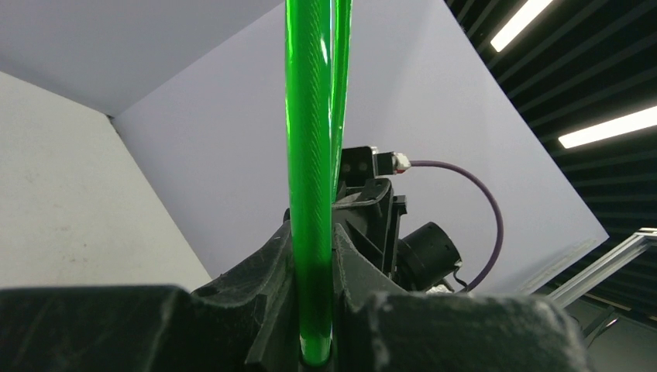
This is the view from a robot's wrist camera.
The real-world distance between point <195, 51> and point <617, 170> is approximately 302.8 cm.
The real-world distance between point <630, 74> and point <209, 182> is approximately 241.2 cm.
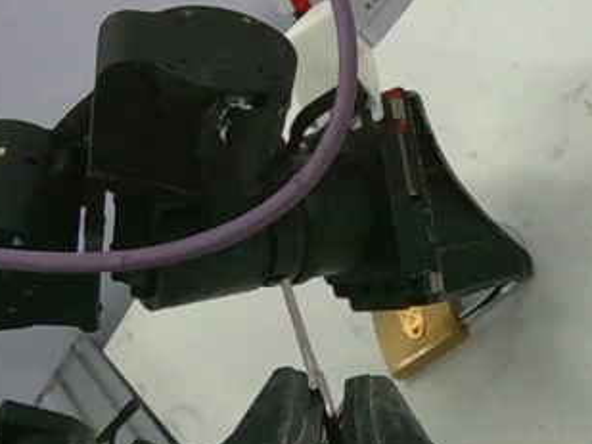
The real-world distance between point <79, 427> and point <591, 257> is approximately 30.8 cm.
The real-world distance between point <96, 8> and point <56, 295> is approximately 46.5 cm.
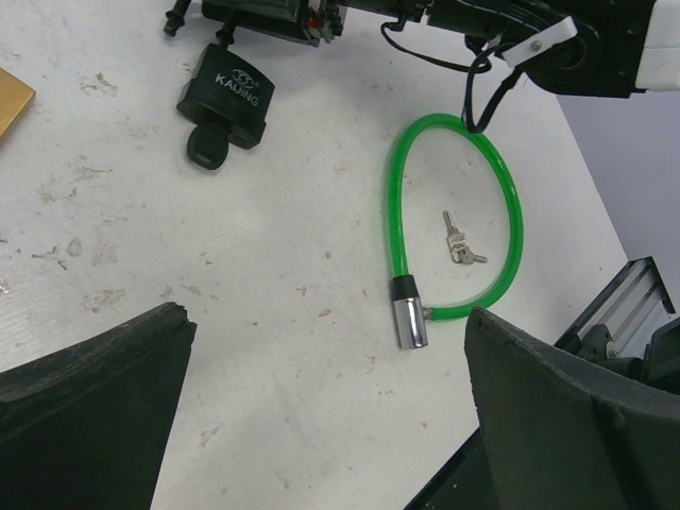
The real-world distance between point <30, 130> and point <427, 36> is approximately 39.9 cm.
The real-world distance between point <281, 235> and point <332, 408> is approximately 12.8 cm.
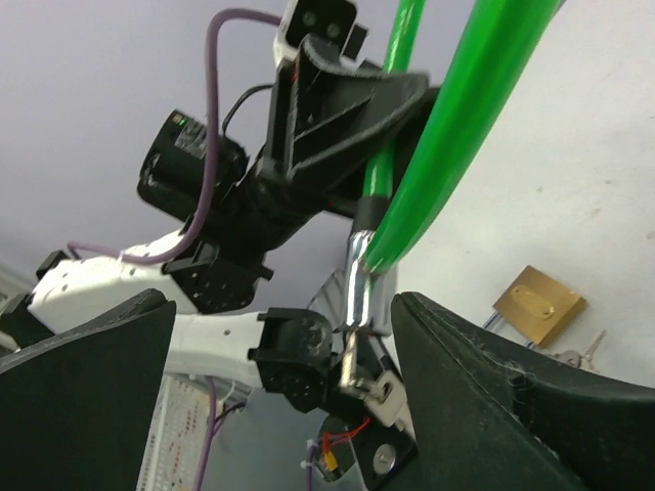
The real-world distance between point <260, 469> and point <437, 383> is approximately 60.8 cm.
The real-world distance between point <97, 433> and point <32, 262> is approximately 69.8 cm.
